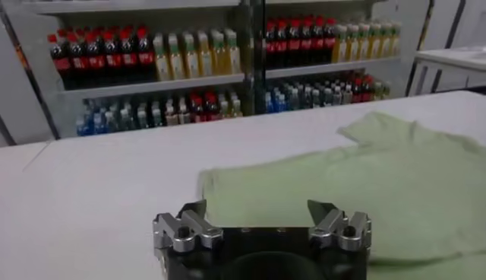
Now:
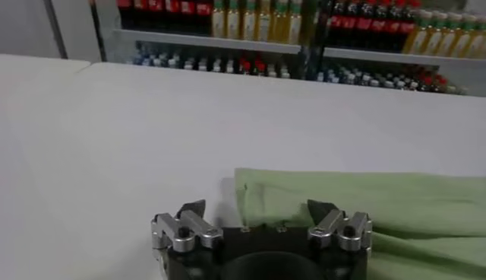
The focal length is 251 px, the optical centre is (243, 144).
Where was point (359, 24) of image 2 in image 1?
[290, 46]
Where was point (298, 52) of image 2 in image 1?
[242, 79]
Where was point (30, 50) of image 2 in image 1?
out of view
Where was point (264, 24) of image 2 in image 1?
[206, 61]
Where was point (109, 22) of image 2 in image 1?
[51, 86]
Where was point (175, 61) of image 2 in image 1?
[127, 110]
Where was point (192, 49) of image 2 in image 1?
[142, 95]
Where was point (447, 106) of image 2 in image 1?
[373, 113]
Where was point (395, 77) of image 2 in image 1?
[332, 84]
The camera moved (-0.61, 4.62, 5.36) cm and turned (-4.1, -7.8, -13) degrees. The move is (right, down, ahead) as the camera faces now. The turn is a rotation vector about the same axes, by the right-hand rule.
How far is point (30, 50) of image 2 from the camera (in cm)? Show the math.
Match in image 1: out of view, so can't triangulate
Depth by eye ≈ 174.8 cm
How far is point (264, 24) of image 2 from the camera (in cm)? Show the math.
Match in image 1: (206, 61)
Lens distortion: small
Corrected for the turn = (206, 61) rotated by (4.1, 7.8, 13) degrees = (262, 39)
Disparity in y = 39 − 24 = 15 px
Pixels from centre = 39 − 144 = -105 px
Depth = (focal length × move down − pixels from centre × move ahead) / disparity = (251 × 4.62 − (-105) × 5.36) / 15 = (1159.62 − (-562.8)) / 15 = 1722.42 / 15 = 114.8 cm
